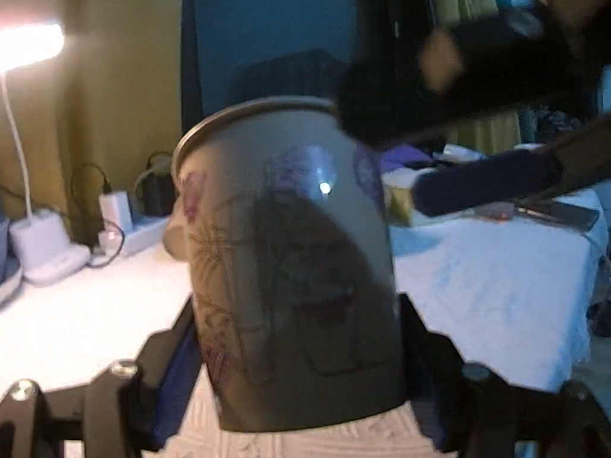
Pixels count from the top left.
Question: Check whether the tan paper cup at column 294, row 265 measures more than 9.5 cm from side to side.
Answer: Nope

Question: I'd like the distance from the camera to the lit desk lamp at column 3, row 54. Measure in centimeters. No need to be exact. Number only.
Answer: 26

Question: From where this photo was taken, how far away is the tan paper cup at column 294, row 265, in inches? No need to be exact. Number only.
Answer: 3

